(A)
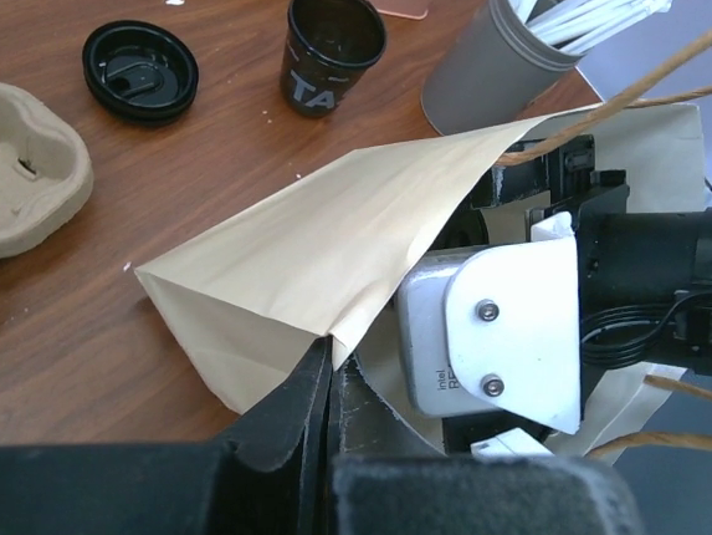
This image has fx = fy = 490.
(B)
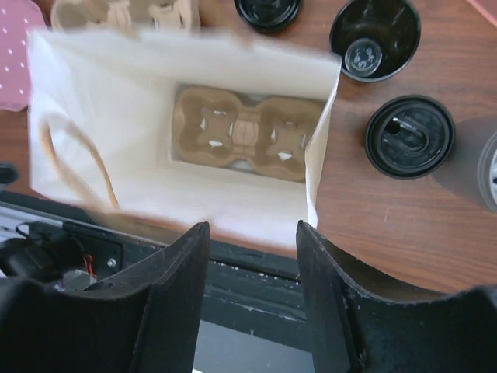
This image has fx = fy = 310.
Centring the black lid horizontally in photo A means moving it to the right.
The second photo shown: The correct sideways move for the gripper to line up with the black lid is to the right.
